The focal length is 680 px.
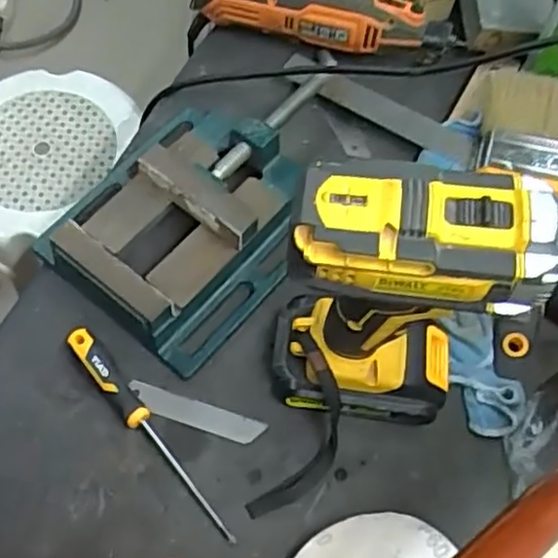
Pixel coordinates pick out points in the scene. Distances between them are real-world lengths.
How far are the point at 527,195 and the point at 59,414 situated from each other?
325mm

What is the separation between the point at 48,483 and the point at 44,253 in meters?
0.177

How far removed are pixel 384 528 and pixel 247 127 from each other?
0.297 m

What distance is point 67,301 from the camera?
0.489m

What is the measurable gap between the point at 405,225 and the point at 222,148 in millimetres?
271

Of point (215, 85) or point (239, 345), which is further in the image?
point (215, 85)

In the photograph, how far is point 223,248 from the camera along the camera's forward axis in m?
0.493

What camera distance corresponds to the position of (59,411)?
1.503 feet

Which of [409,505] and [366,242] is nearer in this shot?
[366,242]

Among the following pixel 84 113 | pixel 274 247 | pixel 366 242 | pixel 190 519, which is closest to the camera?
pixel 366 242

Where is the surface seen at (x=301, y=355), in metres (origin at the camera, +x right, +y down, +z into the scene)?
(0.013, 0.051, 0.451)

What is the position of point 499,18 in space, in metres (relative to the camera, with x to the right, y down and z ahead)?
(0.178, -0.213, 0.591)

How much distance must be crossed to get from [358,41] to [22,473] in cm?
43.0

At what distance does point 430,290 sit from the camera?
0.318 m

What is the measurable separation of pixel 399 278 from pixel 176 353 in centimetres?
21.2

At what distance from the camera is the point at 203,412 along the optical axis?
0.464 metres

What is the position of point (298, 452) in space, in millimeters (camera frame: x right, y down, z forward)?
(12, 115, 454)

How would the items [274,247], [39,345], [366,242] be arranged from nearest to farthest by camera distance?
1. [366,242]
2. [39,345]
3. [274,247]

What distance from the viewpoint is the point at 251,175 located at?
0.533 m

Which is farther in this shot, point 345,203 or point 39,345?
point 39,345

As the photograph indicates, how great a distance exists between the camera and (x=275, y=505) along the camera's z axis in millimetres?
437

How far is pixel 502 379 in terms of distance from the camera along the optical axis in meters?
0.483

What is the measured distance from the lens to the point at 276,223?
0.521m
